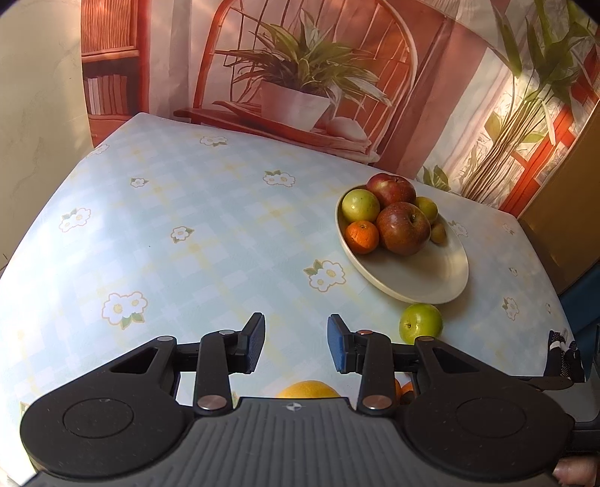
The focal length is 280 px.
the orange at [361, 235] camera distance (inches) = 12.0
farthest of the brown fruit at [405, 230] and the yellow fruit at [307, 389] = brown fruit
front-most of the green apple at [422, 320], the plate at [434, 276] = green apple
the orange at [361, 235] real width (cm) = 3.7
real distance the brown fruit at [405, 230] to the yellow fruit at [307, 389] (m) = 0.202
